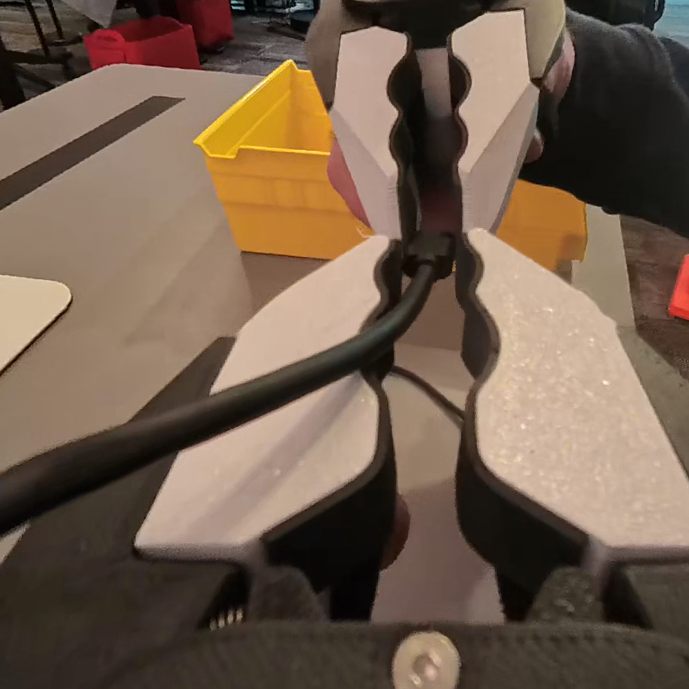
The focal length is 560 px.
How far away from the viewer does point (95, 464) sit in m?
0.059

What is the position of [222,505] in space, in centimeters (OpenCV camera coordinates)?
(-1.4, 1.9, 7.3)

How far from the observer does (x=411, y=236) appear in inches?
5.81

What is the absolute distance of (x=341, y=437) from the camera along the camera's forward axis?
0.078 m

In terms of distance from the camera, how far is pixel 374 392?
8.5cm

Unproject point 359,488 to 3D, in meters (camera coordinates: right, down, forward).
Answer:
(0.003, 0.017, 0.072)

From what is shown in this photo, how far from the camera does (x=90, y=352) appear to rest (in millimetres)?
409

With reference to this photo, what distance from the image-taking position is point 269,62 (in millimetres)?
3156

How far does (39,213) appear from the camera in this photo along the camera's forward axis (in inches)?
21.83

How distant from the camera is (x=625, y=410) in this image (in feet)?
0.248

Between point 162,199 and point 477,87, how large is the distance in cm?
46.1

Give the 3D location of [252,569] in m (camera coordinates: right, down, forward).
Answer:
(-0.009, 0.024, 0.067)

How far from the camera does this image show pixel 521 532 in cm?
6.8
